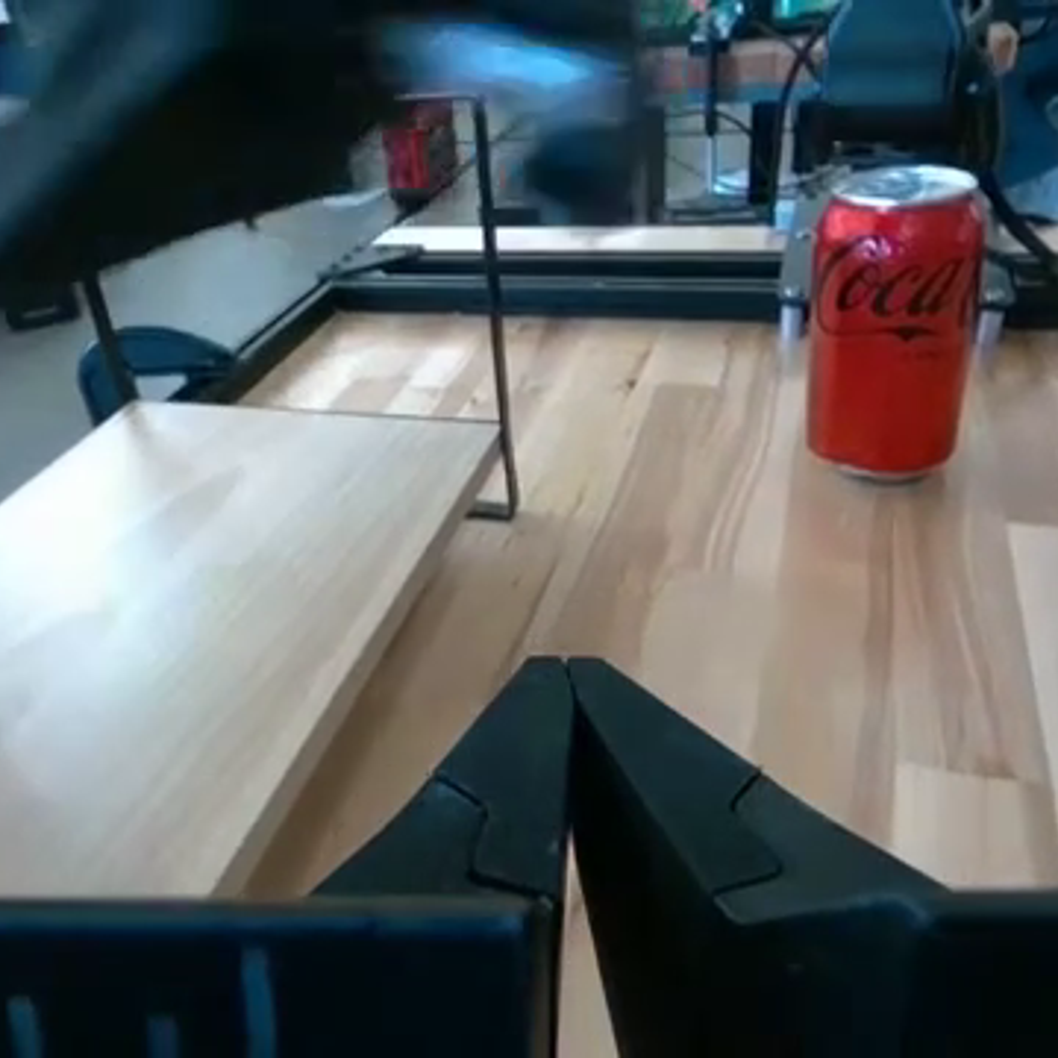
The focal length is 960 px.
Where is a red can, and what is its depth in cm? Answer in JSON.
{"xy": [903, 221], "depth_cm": 35.9}
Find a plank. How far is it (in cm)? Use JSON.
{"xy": [154, 630], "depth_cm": 31.9}
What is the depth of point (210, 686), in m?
0.294
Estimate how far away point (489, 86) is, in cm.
16.7
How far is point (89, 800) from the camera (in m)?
0.259
